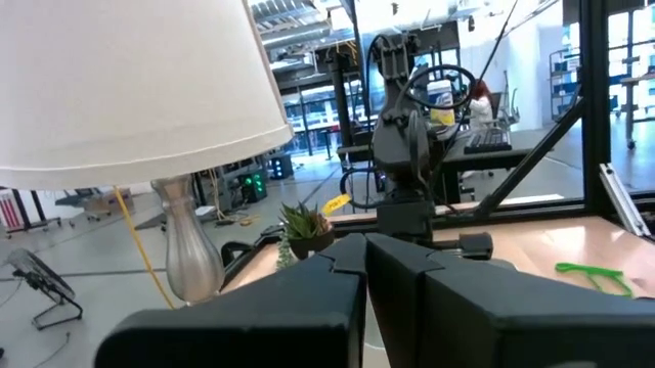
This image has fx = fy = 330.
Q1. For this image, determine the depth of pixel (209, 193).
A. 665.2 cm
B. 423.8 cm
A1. B. 423.8 cm

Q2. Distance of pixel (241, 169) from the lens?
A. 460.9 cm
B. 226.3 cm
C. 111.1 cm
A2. A. 460.9 cm

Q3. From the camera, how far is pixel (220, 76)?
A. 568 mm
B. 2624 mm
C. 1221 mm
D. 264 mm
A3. D. 264 mm

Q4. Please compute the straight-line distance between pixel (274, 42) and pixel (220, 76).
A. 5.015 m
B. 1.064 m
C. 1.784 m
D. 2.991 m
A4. A. 5.015 m

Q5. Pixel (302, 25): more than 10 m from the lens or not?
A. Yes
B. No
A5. B. No

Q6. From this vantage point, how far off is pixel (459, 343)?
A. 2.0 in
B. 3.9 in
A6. A. 2.0 in

